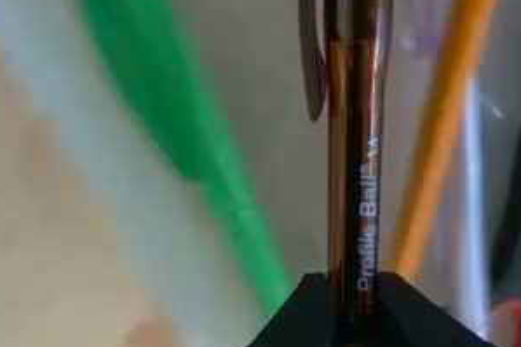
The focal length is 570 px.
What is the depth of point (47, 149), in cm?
12.1
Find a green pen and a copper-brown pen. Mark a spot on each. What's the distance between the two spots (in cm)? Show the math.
Green pen: pixel (159, 77), depth ≈ 11.2 cm
Copper-brown pen: pixel (344, 81), depth ≈ 8.6 cm
Difference across the image ≈ 3.6 cm
Depth difference = 11.2 - 8.6 = 2.6 cm
Straight-line distance = √(difference across the image² + depth difference²) = √(3.6² + 2.6²) = 4.4 cm
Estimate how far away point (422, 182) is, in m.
0.128
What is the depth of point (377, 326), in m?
0.092
